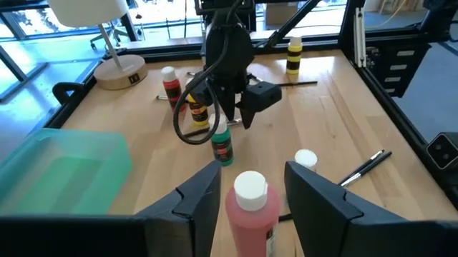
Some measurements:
Estimate the distance from the fingertips to the pink bottle located at (x=252, y=209). Use millimeters. Answer in a sentence.

The gap from the gripper tips to the pink bottle located at (x=252, y=209) is around 94 mm.

